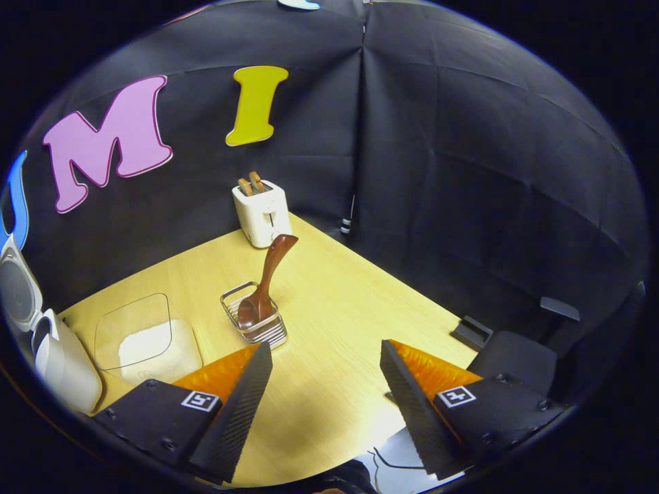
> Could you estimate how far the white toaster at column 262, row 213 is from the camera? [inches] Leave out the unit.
22.0
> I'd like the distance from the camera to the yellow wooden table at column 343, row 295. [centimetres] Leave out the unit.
44.2
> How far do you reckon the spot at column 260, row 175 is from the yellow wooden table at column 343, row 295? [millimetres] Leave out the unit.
526
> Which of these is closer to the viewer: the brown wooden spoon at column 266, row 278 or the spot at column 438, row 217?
brown wooden spoon at column 266, row 278
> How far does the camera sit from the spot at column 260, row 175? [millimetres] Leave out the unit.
684
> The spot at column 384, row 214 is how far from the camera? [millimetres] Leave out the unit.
742
